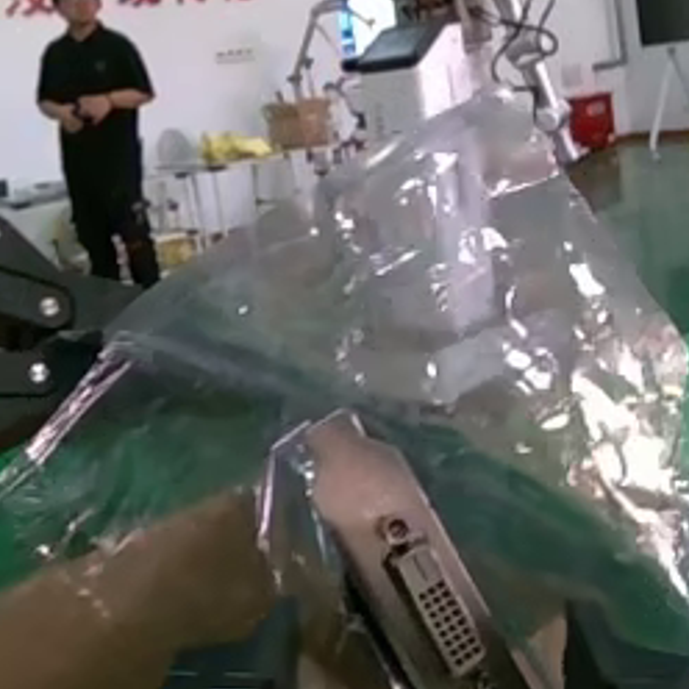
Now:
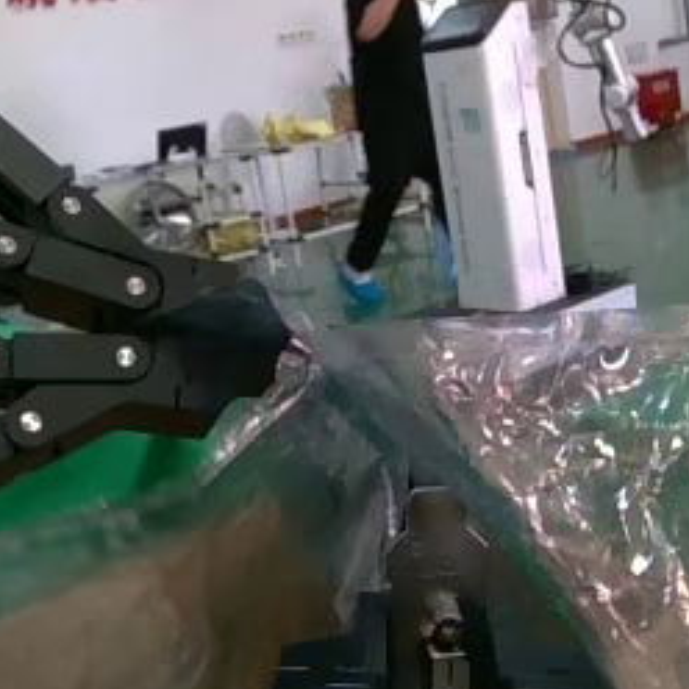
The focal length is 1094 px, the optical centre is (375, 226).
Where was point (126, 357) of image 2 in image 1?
[39, 372]
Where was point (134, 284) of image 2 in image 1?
[48, 305]
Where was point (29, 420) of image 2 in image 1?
out of view
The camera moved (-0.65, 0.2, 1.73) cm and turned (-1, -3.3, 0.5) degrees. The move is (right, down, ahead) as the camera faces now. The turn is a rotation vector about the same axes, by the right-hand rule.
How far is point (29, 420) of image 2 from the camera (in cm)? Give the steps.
Match in image 1: out of view, so can't triangulate
Depth: about 21.0 cm
